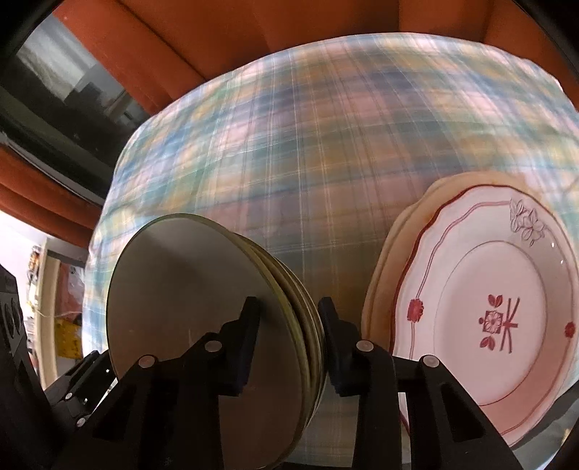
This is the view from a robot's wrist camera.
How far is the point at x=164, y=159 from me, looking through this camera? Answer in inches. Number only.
12.0

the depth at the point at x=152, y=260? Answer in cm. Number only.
11.3

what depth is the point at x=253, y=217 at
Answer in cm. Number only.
20.7

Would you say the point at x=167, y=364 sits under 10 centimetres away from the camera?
Yes

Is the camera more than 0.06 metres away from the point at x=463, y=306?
Yes

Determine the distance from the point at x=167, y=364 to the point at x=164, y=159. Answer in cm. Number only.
34.2

